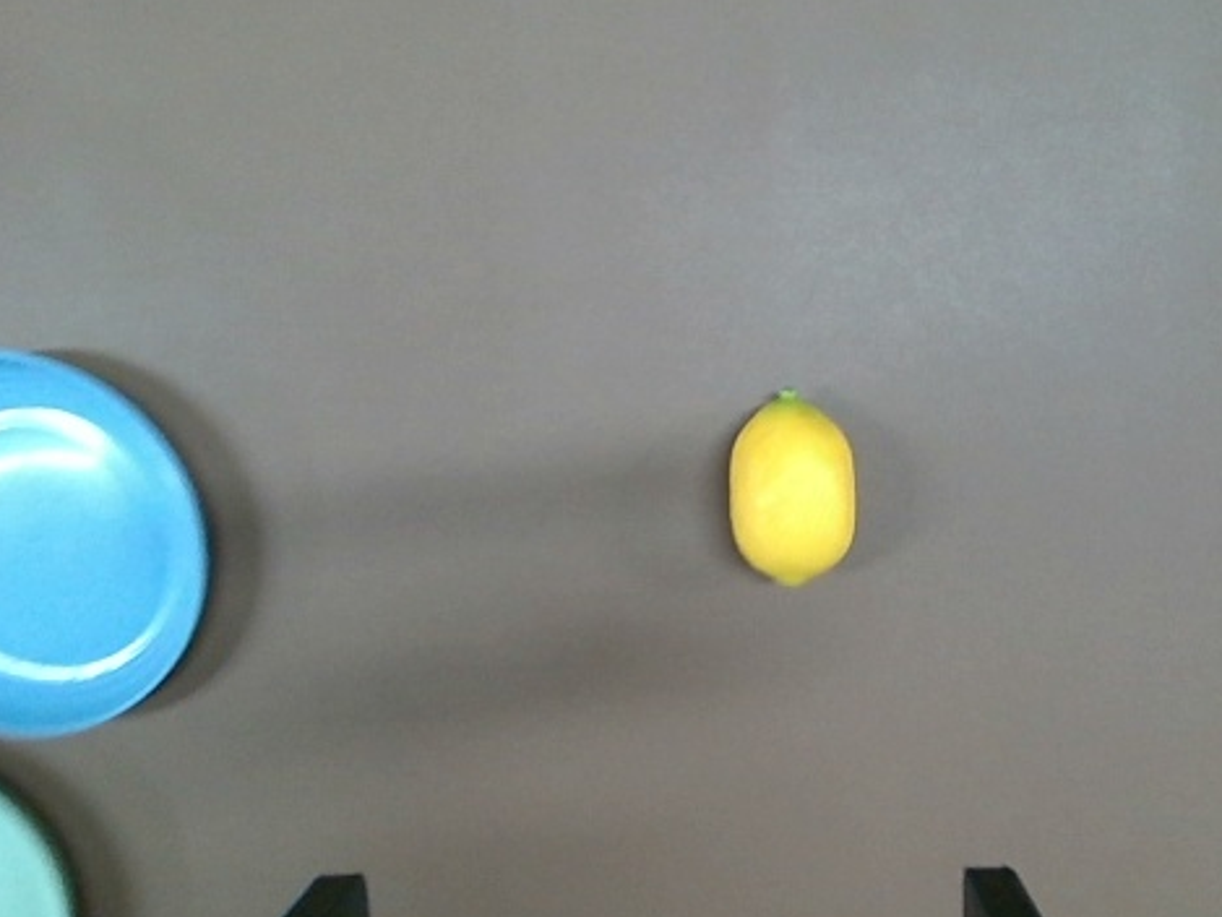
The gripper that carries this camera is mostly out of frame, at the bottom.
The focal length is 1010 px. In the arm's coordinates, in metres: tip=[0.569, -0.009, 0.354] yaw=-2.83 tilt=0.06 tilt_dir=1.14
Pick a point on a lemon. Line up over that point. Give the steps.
Lemon: pixel (790, 459)
Where the gripper would land: (732, 538)
Offset right in the picture ≈ 0.027 m
Offset up in the picture ≈ 0.039 m
Picture right, in the arm's axes = (cos(yaw), sin(yaw)) = (cos(-2.83), sin(-2.83)) = (-0.952, -0.307)
Picture up, in the arm's axes = (-sin(yaw), cos(yaw)) = (0.307, -0.952)
Move = offset right × picture right + offset up × picture up = 0.027 × (-0.952, -0.307) + 0.039 × (0.307, -0.952) = (-0.014, -0.045) m
Goal = tip + move = (0.569, -0.009) + (-0.014, -0.045) = (0.555, -0.054) m
Distance to move = √((-0.014)² + (-0.045)²) = 0.047 m
Lined up already (within 0.02 m)? 0.047 ≥ 0.02, so no
